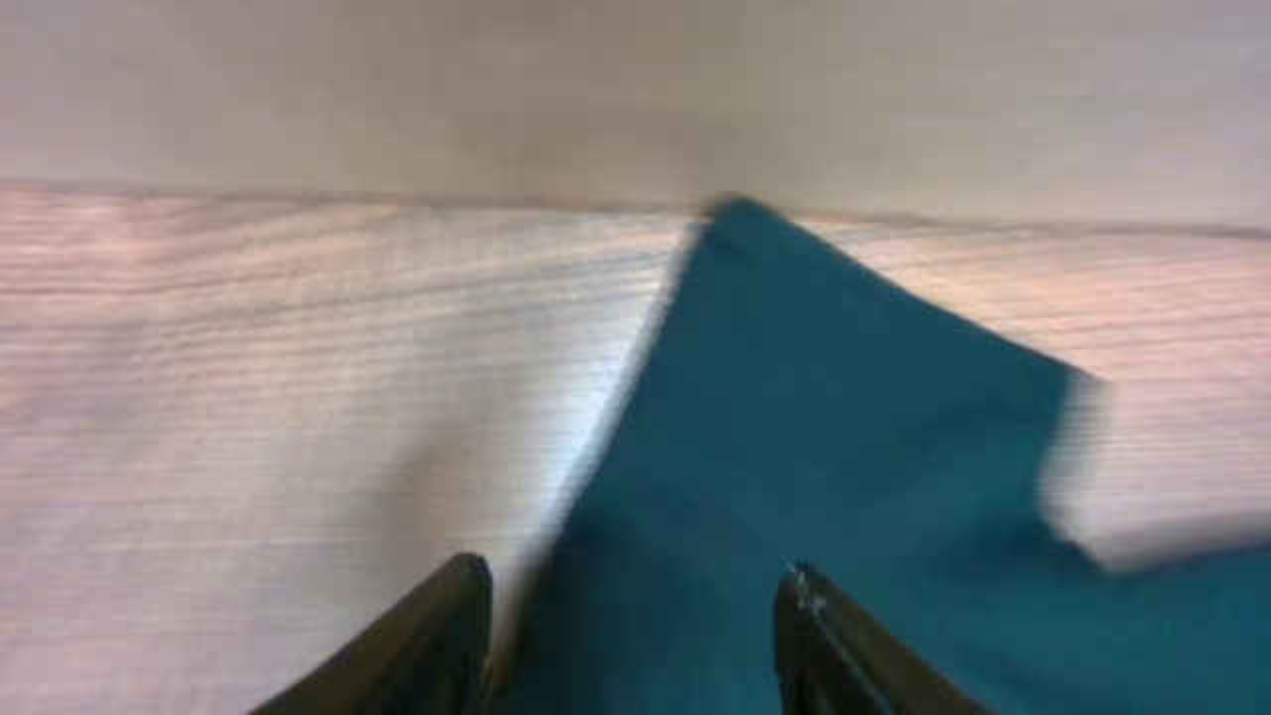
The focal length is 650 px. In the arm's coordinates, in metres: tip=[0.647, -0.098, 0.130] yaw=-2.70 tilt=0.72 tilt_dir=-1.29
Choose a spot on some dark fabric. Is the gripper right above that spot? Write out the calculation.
Dark fabric: pixel (831, 437)
Spot straight below the gripper: (582, 551)
Error right in the picture ~ 0.091 m
Error up in the picture ~ 0.041 m
Picture right, in the arm's axes = (cos(yaw), sin(yaw)) = (cos(-2.70), sin(-2.70)) = (-0.904, -0.427)
Picture up, in the arm's axes = (-sin(yaw), cos(yaw)) = (0.427, -0.904)
Move = error right * picture right + error up * picture up = 0.091 * (-0.904, -0.427) + 0.041 * (0.427, -0.904) = (-0.065, -0.076) m
Target = tip + move = (0.647, -0.098) + (-0.065, -0.076) = (0.582, -0.174) m
Length of the move = sqrt((-0.065)**2 + (-0.076)**2) = 0.100 m
Lined up (within 0.02 m)? 0.100 >= 0.02, so no
